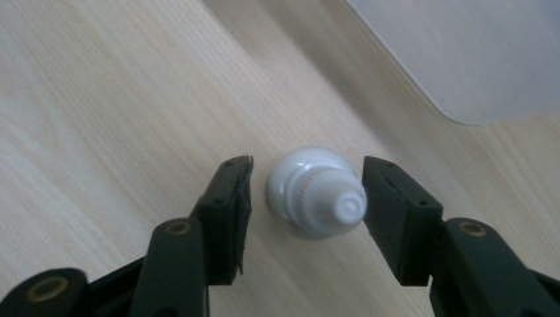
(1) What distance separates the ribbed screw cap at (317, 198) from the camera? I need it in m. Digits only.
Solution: 0.103
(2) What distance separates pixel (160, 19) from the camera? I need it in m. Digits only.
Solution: 0.136
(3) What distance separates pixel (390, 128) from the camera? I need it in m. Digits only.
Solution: 0.146
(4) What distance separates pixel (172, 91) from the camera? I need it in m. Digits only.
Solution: 0.136
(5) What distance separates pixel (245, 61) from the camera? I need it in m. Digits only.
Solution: 0.139
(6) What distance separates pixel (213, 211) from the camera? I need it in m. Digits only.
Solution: 0.071
